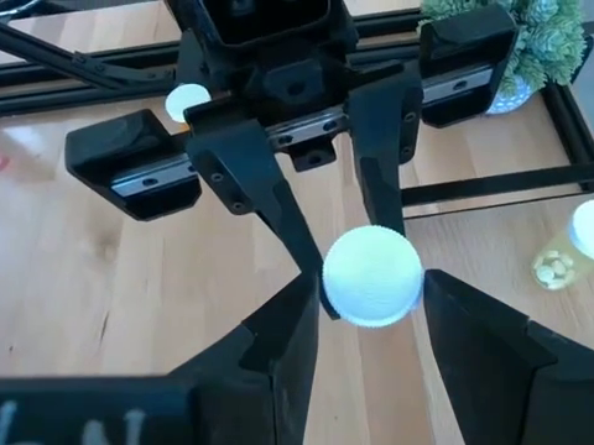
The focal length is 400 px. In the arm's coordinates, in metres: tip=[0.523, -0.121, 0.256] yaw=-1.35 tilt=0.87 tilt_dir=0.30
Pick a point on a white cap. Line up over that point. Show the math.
White cap: pixel (371, 275)
Where the gripper would land: (377, 286)
Offset right in the picture: about -0.002 m
Offset up in the picture: about 0.001 m
Picture right, in the arm's axes = (cos(yaw), sin(yaw)) = (cos(-1.35), sin(-1.35)) = (0.219, -0.976)
Picture up, in the arm's axes = (-sin(yaw), cos(yaw)) = (0.976, 0.219)
Move = offset right * picture right + offset up * picture up = -0.002 * (0.219, -0.976) + 0.001 * (0.976, 0.219) = (0.001, 0.002) m
Goal = tip + move = (0.523, -0.121) + (0.001, 0.002) = (0.524, -0.119) m
Distance to move = sqrt(0.001^2 + 0.002^2) = 0.002 m
Lined up already (within 0.02 m)? 0.002 < 0.02, so yes
